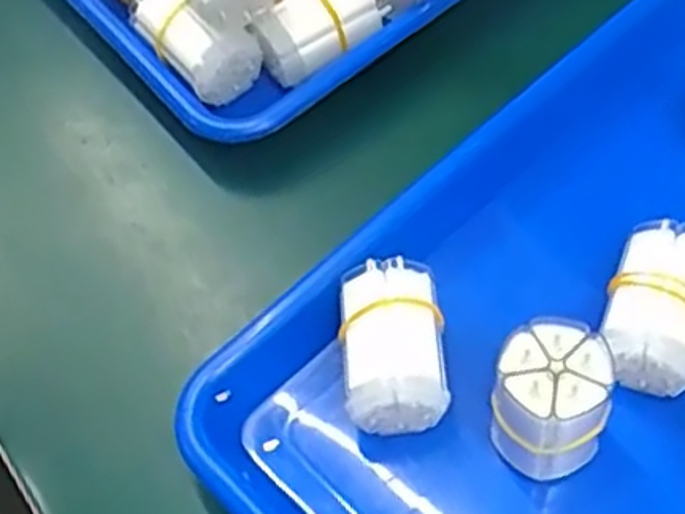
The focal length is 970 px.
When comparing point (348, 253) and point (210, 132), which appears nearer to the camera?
point (348, 253)

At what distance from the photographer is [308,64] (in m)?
0.461

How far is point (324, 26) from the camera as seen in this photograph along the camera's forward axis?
0.460m

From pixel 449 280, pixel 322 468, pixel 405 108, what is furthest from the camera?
pixel 405 108

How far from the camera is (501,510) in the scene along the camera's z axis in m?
0.368

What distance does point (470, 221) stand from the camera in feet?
1.401

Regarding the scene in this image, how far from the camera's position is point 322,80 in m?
0.456

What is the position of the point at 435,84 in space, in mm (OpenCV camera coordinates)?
(49, -90, 505)

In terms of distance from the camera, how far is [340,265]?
1.300 feet

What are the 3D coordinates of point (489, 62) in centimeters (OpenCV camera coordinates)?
(7.8, -10.4, 51.2)

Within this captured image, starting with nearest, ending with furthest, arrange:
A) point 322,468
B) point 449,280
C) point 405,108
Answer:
point 322,468
point 449,280
point 405,108

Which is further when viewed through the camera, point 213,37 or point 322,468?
point 213,37

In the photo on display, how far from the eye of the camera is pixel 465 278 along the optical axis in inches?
16.55

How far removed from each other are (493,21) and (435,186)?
0.488 ft

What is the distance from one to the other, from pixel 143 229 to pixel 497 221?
16.2cm

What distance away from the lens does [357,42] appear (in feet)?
1.519

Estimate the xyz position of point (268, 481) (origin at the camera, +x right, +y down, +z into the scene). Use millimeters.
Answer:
(-28, 86, 370)

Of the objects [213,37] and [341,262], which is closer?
[341,262]

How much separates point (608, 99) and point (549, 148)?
0.039 metres

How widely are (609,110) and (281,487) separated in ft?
0.750

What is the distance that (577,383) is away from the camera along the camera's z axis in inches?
12.64

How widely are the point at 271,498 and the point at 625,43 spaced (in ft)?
0.859

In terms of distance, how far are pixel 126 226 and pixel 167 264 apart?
33 millimetres
